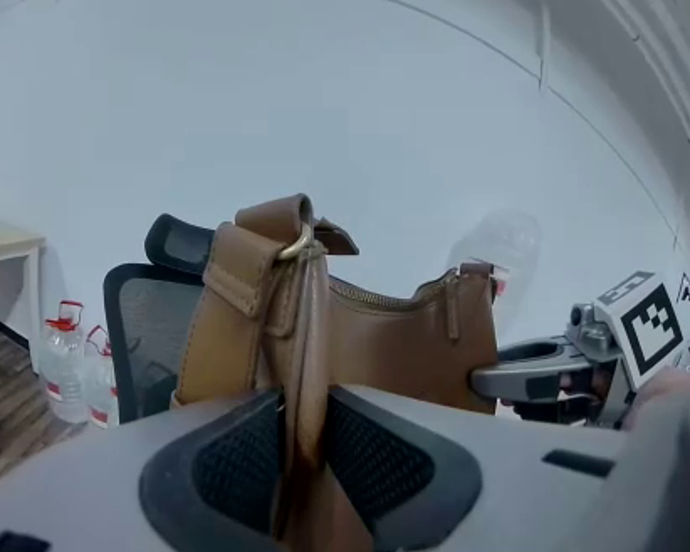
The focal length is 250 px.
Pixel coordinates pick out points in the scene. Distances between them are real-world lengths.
Checking: how far is the spot at column 303, row 269 from the spot at column 467, row 403? I get 209 mm.
The spot at column 375, row 34 and the spot at column 527, row 346: distance? The distance is about 1152 mm.
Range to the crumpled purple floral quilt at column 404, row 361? I can't answer that: there isn't a crumpled purple floral quilt in the photo.
